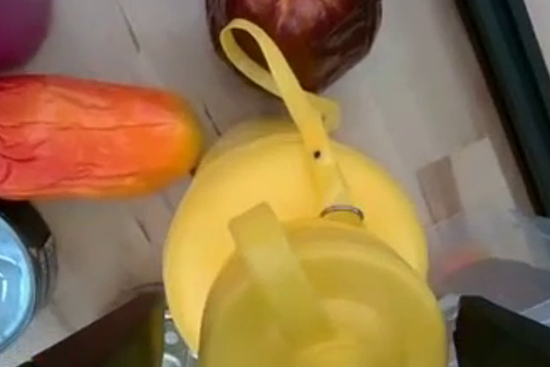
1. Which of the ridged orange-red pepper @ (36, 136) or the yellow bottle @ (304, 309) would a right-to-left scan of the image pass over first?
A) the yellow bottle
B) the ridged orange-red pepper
A
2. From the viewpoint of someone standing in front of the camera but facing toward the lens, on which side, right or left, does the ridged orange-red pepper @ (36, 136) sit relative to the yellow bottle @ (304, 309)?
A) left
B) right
B
